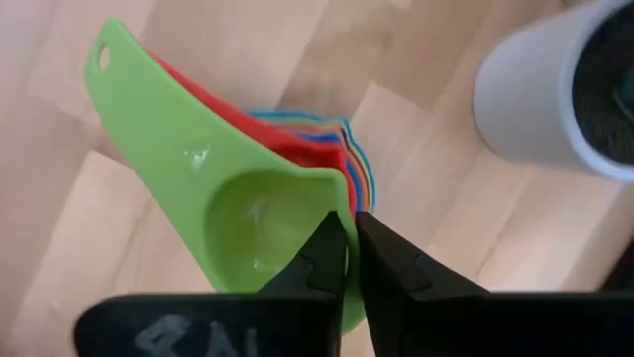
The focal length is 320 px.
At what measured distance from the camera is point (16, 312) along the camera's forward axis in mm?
214

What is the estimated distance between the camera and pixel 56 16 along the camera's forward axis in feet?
0.62

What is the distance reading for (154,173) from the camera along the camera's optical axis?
10.7 centimetres

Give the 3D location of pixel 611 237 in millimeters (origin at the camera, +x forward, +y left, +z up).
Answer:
(252, -235, -47)

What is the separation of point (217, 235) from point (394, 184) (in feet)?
0.49

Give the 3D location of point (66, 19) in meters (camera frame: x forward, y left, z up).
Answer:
(0.191, 0.149, 0.095)

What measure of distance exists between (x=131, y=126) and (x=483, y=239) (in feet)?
0.79

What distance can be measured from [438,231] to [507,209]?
2.20 inches

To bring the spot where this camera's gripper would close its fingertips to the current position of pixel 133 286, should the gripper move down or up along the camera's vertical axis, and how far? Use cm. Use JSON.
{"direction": "down", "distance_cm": 5.6}

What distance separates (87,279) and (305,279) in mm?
221

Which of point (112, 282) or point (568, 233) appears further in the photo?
point (568, 233)

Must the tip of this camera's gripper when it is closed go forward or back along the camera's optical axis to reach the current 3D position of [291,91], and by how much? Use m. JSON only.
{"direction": "forward", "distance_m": 0.102}

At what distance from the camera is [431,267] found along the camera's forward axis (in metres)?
0.07

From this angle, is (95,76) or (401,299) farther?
(95,76)

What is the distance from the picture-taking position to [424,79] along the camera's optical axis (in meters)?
0.22

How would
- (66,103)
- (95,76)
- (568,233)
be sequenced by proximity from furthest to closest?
1. (568,233)
2. (66,103)
3. (95,76)

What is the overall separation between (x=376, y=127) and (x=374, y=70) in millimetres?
37

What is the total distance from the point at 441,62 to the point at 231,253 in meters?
0.19

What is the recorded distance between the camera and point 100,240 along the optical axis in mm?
213

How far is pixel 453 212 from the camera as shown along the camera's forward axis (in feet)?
0.78

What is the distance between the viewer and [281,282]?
0.203 feet

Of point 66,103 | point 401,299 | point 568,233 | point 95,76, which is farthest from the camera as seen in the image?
point 568,233

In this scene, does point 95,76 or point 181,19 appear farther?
point 181,19

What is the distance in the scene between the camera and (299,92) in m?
0.21

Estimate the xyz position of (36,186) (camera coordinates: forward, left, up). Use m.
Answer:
(0.203, 0.177, -0.006)

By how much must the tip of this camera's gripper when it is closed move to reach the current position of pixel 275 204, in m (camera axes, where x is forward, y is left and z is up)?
(0.000, 0.024, 0.010)

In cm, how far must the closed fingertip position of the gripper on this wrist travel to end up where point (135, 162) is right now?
7.6
